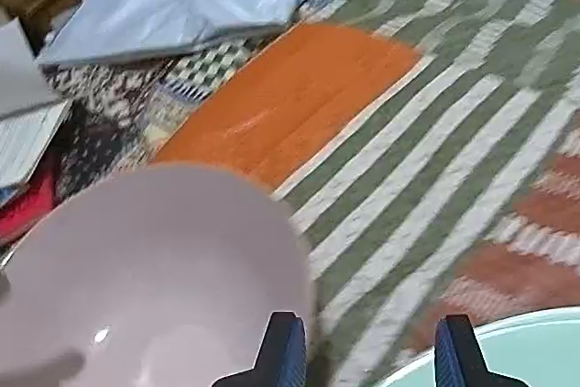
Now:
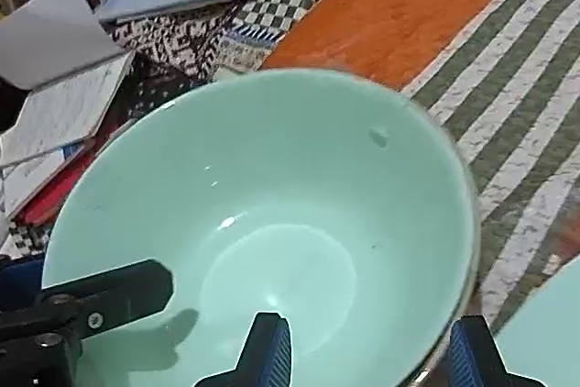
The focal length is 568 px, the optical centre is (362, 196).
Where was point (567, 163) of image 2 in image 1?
[431, 260]
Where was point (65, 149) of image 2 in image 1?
[0, 192]
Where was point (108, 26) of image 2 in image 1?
[49, 71]
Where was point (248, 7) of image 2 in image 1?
[183, 64]
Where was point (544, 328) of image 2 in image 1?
out of view
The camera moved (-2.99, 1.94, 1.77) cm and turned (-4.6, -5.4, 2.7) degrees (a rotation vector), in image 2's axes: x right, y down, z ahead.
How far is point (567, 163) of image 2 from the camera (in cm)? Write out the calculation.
In image 1: (431, 260)
Lens distortion: too large to triangulate
Depth by eye ≈ 21.5 cm
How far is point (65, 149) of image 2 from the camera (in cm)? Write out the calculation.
In image 1: (0, 192)
Lens distortion: too large to triangulate
Depth by eye ≈ 58.3 cm
